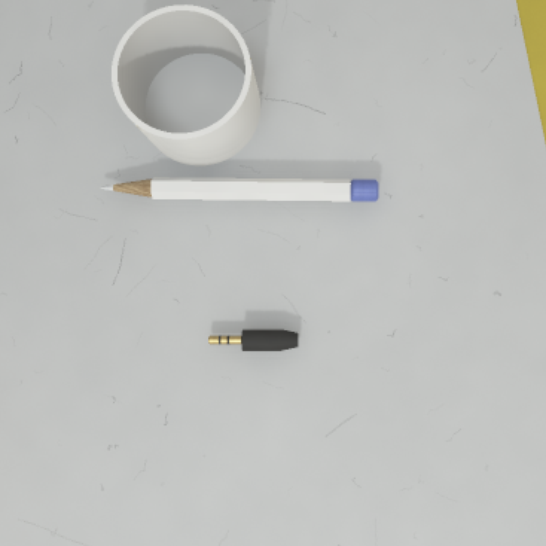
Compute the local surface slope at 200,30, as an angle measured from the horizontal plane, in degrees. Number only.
90
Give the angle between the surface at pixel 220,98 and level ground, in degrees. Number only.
0
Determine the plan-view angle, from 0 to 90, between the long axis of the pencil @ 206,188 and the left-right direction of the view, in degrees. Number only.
1
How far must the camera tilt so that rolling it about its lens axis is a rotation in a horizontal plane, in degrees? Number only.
5
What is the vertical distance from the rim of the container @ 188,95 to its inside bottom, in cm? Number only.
4.0
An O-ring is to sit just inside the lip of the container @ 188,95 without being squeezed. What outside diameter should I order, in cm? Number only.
4.8
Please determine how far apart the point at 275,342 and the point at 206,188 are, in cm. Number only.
7.1
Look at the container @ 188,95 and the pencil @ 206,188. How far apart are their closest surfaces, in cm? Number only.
0.6
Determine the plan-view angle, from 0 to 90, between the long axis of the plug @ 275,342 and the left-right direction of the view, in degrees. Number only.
0
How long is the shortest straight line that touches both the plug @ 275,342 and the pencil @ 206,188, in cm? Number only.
5.4
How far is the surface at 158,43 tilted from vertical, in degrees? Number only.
0
